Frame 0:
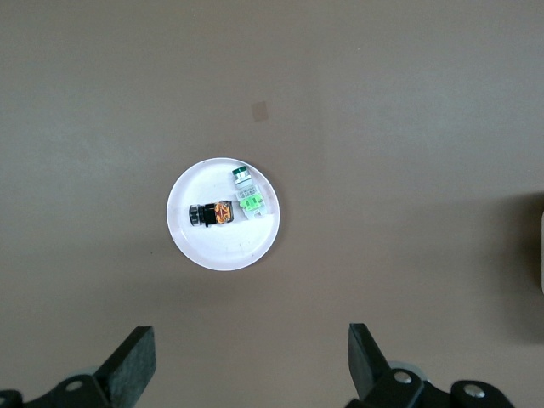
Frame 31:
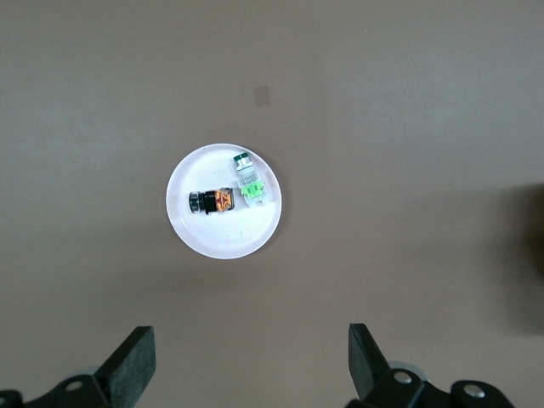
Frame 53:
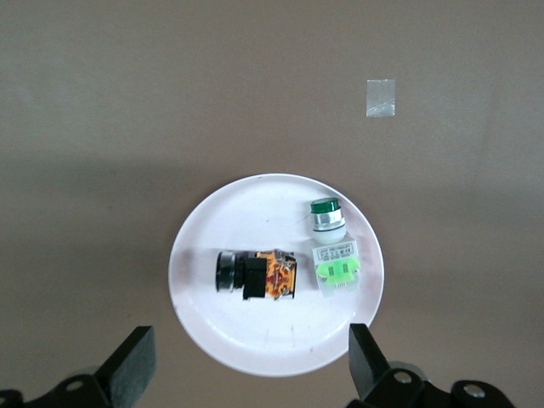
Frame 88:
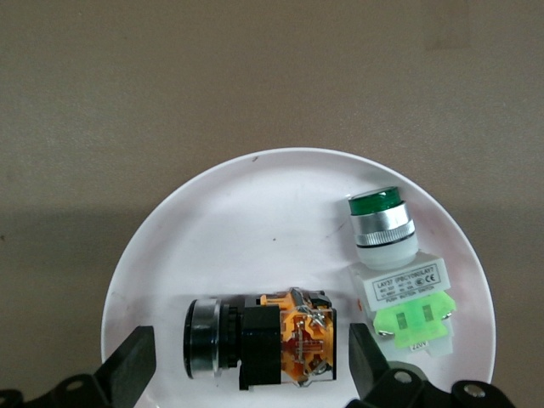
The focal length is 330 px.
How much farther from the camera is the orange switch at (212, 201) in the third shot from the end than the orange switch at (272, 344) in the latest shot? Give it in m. 0.369 m.
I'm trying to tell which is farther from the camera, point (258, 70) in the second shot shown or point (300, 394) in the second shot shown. Point (300, 394) in the second shot shown.
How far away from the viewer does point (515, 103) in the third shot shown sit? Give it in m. 0.276 m.
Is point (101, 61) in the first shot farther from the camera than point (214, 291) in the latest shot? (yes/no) Yes.
